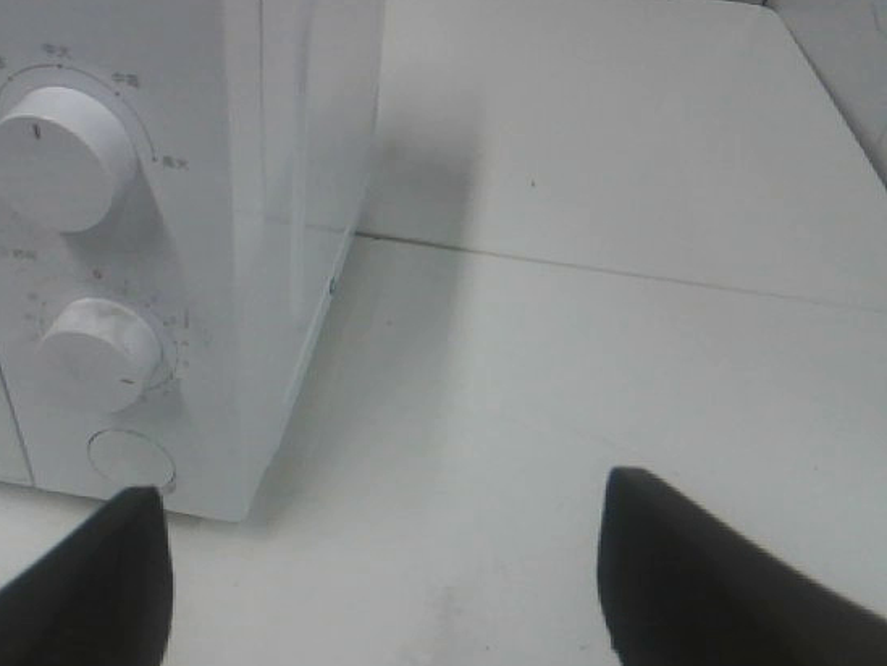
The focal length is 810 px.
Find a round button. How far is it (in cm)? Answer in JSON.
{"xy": [130, 456], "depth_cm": 31.1}
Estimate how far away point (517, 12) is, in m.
0.86
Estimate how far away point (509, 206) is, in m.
0.57
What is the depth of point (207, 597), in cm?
32.5
